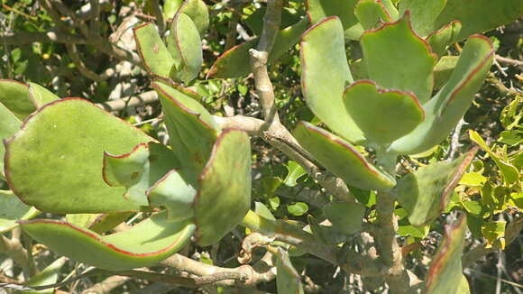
How long is the thick fleshy leaf at 114,244, as best you can tell? Use cm. Number only.
9.0
How do the small round green leaf at 153,50 and the thick fleshy leaf at 114,244 compare, which is closer to the camera?
thick fleshy leaf
